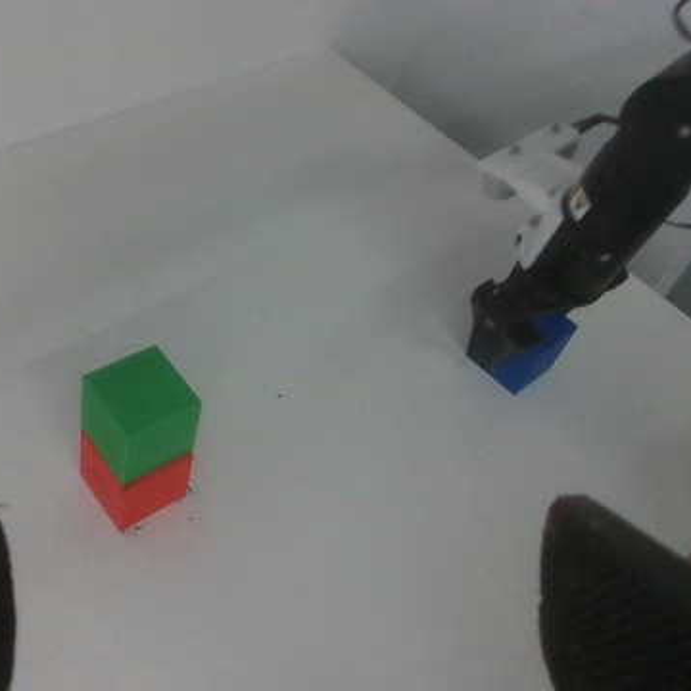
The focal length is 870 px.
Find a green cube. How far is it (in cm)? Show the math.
Pixel: (139, 400)
Edges: (115, 364), (166, 463)
Span in the image = √((166 − 115)² + (463 − 364)²) = 111 px
Real span ≈ 6.6 cm
Depth = focal length × real span / span in the image = 870 × 6.6 / 111 = 51.7 cm
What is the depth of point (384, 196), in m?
0.775
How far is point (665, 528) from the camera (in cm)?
58.8
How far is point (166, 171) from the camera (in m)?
0.761
